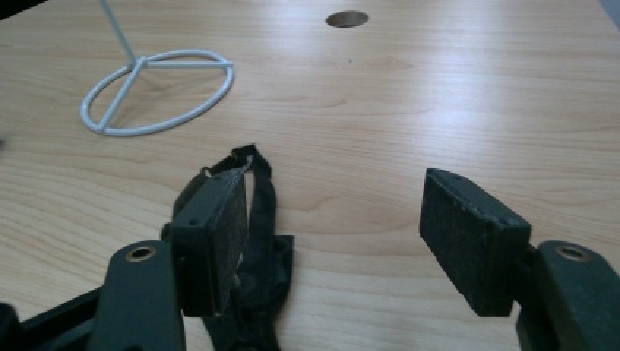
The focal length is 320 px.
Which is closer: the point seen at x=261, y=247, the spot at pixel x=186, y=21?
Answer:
The point seen at x=261, y=247
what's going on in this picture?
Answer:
a robot gripper with two black fingers is open over a light wooden table, with a crumpled black item by the left finger and a white wire stand with a round base further back.
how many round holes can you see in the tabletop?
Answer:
just one
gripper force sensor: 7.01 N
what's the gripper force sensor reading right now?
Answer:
7.01 N
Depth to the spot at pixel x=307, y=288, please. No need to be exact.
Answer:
Around 15 cm
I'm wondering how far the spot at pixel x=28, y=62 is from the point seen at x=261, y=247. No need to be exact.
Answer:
Around 42 cm
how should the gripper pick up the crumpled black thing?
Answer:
pinch it gently by a raised fold and lift slowly, since it looks soft and floppy.
